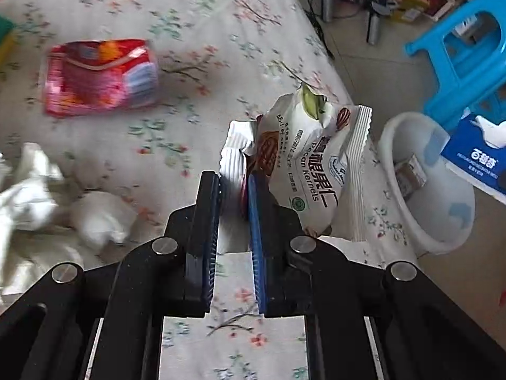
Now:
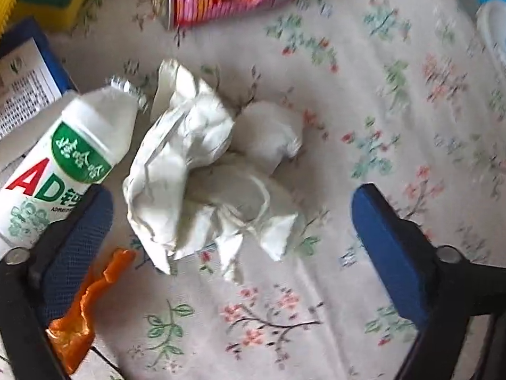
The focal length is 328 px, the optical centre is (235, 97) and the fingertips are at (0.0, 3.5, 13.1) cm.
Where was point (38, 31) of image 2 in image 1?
out of view
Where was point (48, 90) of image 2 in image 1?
out of view
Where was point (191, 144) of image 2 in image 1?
[21, 211]
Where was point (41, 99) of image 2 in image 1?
out of view
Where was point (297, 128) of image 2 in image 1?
[126, 220]
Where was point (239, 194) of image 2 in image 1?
[59, 260]
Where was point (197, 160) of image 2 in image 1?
[21, 224]
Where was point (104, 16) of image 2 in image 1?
[5, 91]
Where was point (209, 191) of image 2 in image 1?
[36, 251]
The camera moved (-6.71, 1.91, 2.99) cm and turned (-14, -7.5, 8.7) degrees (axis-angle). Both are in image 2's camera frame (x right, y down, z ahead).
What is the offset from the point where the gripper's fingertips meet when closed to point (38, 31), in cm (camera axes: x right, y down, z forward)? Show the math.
Match in image 1: out of view, so can't triangulate
Depth ~ 15.0 cm
Right of the camera ~ -10.6 cm
Down from the camera ~ -3.5 cm
From the fingertips = (right, down, depth) - fingertips = (-10.6, -3.5, 15.0) - (0.0, 3.5, 13.1) = (-10.6, -7.0, 1.9) cm
Is that point where the fingertips would close? no
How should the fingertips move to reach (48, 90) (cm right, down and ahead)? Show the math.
Match in image 1: out of view, so can't triangulate
Depth ~ 14.1 cm
Right of the camera ~ -9.1 cm
Down from the camera ~ -0.3 cm
From the fingertips = (right, down, depth) - fingertips = (-9.1, -0.3, 14.1) - (0.0, 3.5, 13.1) = (-9.1, -3.8, 1.0) cm
Is that point where the fingertips would close? no
